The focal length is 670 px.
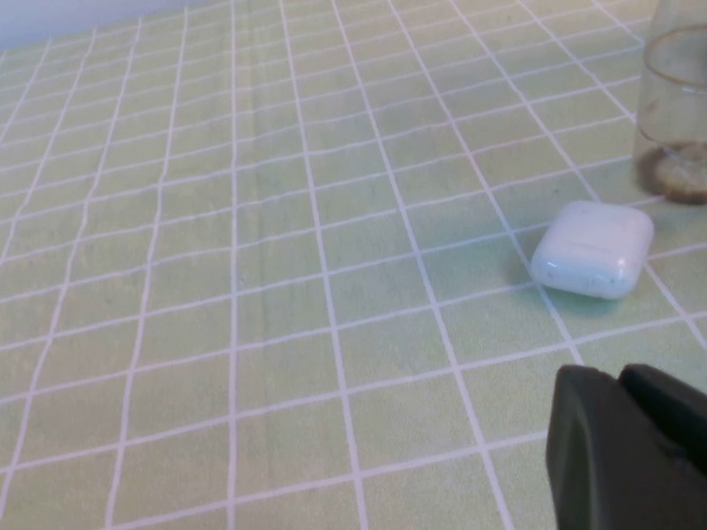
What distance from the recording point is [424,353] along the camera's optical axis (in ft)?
0.950

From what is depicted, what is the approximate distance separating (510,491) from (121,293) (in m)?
0.228

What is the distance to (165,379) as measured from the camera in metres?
0.307

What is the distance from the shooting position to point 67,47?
0.672 metres

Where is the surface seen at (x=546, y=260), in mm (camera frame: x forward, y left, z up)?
(295, -84, 2)

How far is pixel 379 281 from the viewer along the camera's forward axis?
0.329 meters

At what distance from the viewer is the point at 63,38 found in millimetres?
695

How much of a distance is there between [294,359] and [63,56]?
499mm

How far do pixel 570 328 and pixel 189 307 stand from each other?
0.184 metres

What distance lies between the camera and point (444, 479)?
24.4 cm

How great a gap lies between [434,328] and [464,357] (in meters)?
0.022

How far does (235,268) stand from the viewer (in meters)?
0.359

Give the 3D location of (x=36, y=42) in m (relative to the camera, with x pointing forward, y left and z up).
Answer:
(0.705, 0.330, 0.232)

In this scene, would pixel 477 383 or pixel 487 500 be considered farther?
pixel 477 383

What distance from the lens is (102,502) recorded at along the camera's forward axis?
0.864 feet

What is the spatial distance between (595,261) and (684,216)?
72 mm

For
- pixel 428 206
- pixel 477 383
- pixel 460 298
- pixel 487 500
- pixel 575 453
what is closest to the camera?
pixel 575 453

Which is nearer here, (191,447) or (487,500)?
(487,500)

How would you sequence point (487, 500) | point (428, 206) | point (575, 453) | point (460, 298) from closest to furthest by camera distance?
1. point (575, 453)
2. point (487, 500)
3. point (460, 298)
4. point (428, 206)

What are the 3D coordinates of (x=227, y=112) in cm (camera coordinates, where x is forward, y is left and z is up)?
(49.9, 9.3, 11.3)

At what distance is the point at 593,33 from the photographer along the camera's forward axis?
1.585 ft

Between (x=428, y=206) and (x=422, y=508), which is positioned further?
(x=428, y=206)

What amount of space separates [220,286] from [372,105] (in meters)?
0.187
